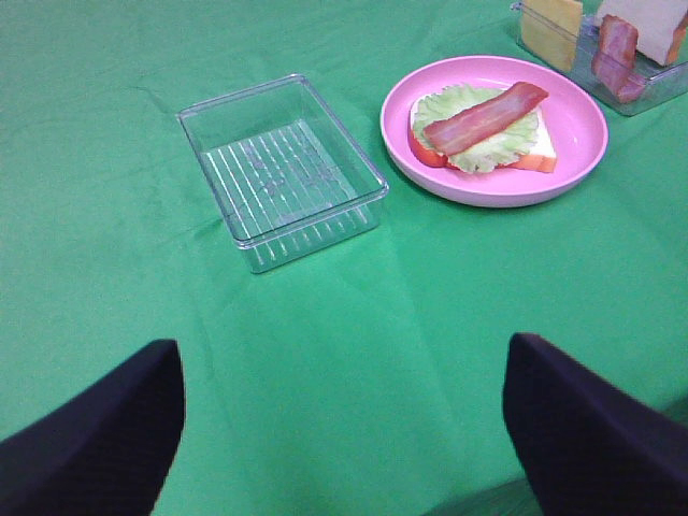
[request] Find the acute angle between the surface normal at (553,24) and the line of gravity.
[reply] Roughly 87 deg.
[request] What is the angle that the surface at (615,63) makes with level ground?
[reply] Roughly 78 deg.
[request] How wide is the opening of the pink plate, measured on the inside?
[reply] Roughly 0.199 m.
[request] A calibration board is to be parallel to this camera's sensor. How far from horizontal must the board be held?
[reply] Roughly 37 deg.
